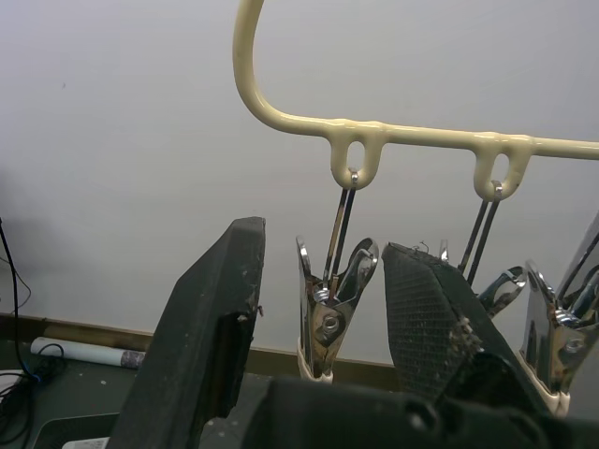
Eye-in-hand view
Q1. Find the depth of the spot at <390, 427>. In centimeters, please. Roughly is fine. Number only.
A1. 5

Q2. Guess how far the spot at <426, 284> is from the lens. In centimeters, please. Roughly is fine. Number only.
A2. 8

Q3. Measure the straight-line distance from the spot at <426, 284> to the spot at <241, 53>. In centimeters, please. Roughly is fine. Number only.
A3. 10

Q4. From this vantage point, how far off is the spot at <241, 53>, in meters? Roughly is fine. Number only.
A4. 0.13

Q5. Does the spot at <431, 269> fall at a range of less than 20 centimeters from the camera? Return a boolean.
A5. True

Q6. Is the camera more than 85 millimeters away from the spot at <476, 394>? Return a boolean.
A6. False

